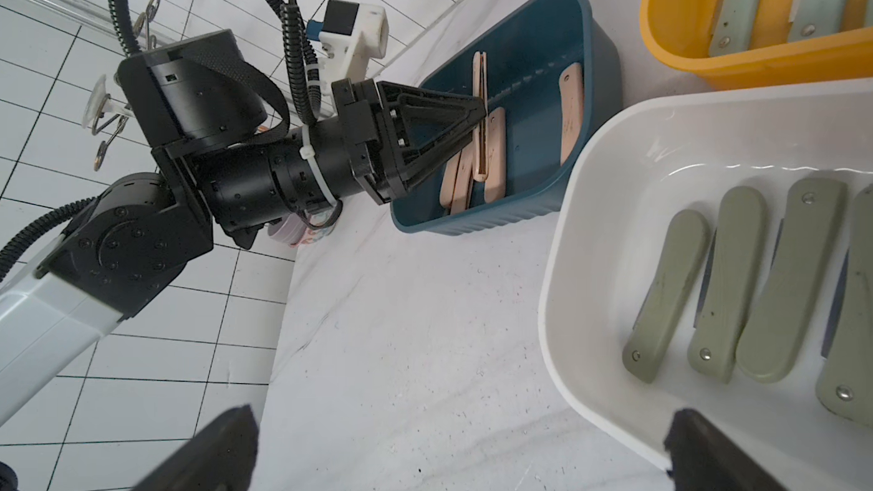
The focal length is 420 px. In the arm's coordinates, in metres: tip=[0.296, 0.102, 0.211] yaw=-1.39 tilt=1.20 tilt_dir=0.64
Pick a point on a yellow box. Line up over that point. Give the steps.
Yellow box: pixel (849, 39)
Where the gripper would land: (757, 447)
Error right in the image ~ 0.096 m
Error up in the image ~ 0.134 m
Image right, in the arm's axes = (cos(yaw), sin(yaw)) = (cos(-1.39), sin(-1.39)) = (0.180, -0.984)
Image up, in the arm's axes = (-sin(yaw), cos(yaw)) = (0.984, 0.180)
Move = error right * image right + error up * image up = 0.096 * (0.180, -0.984) + 0.134 * (0.984, 0.180) = (0.149, -0.070) m
Target = tip + move = (0.296, 0.102) + (0.149, -0.070) = (0.445, 0.032) m
Length of the move = sqrt(0.149**2 + (-0.070)**2) = 0.165 m
Lined up to begin with (within 0.02 m)? 0.165 >= 0.02, so no
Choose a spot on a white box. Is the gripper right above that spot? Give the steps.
White box: pixel (720, 130)
Where the gripper would land: (757, 447)
Error right in the image ~ 0.038 m (measured in the arm's xy plane; from this camera angle, the point appears left of the landing spot)
Error up in the image ~ 0.139 m
Image right, in the arm's axes = (cos(yaw), sin(yaw)) = (cos(-1.39), sin(-1.39)) = (0.180, -0.984)
Image up, in the arm's axes = (-sin(yaw), cos(yaw)) = (0.984, 0.180)
Move = error right * image right + error up * image up = 0.038 * (0.180, -0.984) + 0.139 * (0.984, 0.180) = (0.144, -0.012) m
Target = tip + move = (0.296, 0.102) + (0.144, -0.012) = (0.440, 0.090) m
Length of the move = sqrt(0.144**2 + (-0.012)**2) = 0.144 m
Lined up (within 0.02 m)? 0.144 >= 0.02, so no
